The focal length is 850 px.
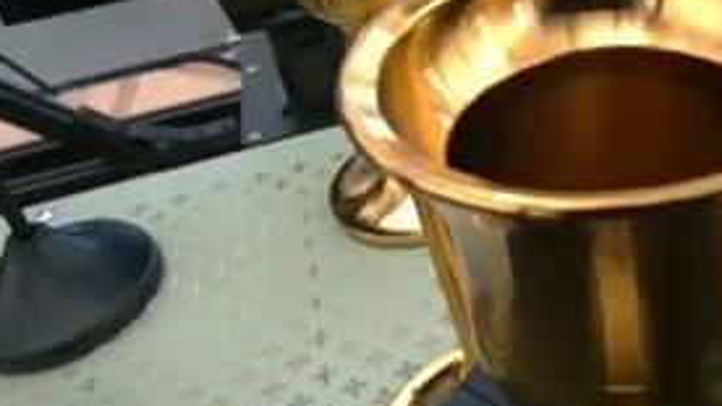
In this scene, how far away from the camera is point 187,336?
295 mm

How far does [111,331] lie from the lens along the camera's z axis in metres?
0.30

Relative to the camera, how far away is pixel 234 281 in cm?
31.1

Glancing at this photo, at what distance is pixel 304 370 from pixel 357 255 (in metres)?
0.05

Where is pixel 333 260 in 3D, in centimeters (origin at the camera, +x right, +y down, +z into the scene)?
(-0.8, 2.0, 30.6)

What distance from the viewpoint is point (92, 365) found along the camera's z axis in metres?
0.29

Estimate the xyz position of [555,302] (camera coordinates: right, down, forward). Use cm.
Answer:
(1.4, 0.7, 6.1)

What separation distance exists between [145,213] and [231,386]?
0.11 meters

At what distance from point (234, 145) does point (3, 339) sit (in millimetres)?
364

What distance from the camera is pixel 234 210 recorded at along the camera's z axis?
343 mm

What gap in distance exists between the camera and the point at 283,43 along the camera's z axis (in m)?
0.62

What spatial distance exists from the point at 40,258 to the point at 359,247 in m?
0.10

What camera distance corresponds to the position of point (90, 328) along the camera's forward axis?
29.8 cm

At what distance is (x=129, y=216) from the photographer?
356 mm

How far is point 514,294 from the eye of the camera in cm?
6.3

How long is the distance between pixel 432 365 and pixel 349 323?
0.129ft

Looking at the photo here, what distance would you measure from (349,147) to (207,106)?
35.8 cm

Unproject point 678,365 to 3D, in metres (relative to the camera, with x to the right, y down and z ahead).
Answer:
(0.024, 0.012, 0.062)
